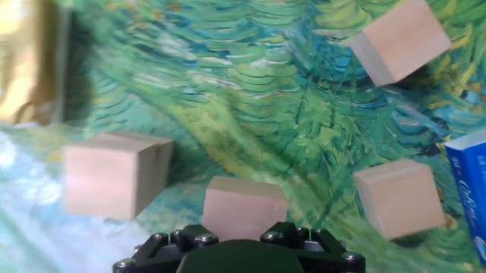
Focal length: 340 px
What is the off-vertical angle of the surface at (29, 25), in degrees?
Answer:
71
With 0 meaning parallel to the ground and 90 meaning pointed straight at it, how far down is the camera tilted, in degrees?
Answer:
84
